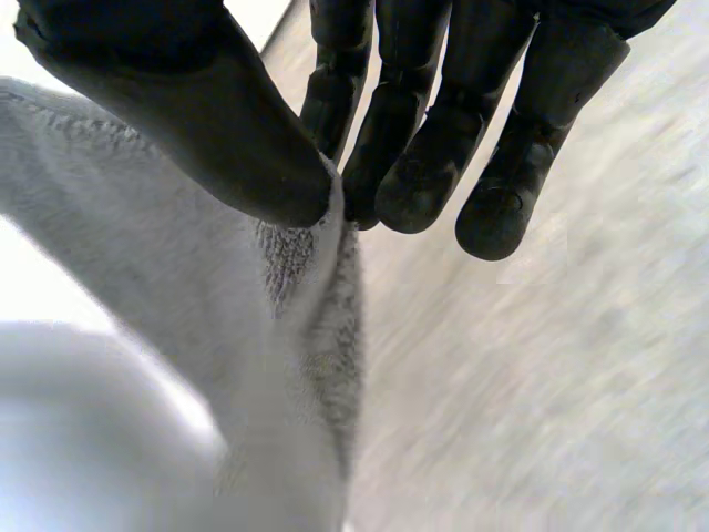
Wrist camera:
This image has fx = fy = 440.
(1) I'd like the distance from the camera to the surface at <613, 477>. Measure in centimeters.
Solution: 43.1 cm.
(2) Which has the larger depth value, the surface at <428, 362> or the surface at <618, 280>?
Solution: The surface at <428, 362>.
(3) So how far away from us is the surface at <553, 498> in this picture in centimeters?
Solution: 45.3 cm.
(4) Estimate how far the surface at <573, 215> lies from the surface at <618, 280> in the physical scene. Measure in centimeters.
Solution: 9.0 cm.
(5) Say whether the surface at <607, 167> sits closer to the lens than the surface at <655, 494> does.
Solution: Nope.
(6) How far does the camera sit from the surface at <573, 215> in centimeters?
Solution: 50.9 cm.
